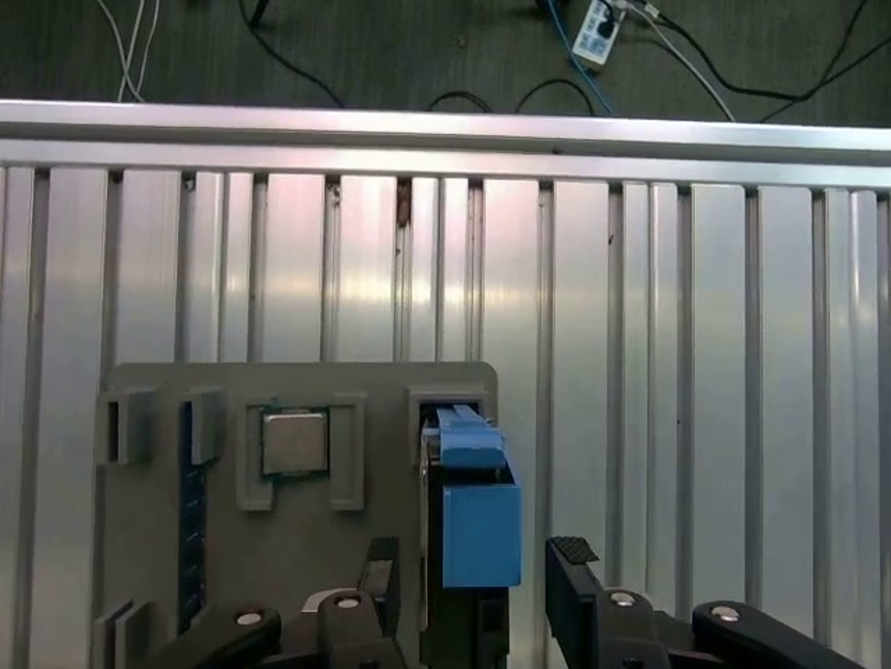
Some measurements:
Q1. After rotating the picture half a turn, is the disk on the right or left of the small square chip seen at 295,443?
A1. Left.

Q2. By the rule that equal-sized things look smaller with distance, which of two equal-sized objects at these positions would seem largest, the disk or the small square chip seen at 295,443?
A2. The disk.

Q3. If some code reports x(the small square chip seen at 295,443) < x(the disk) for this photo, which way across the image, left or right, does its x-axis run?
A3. Right.

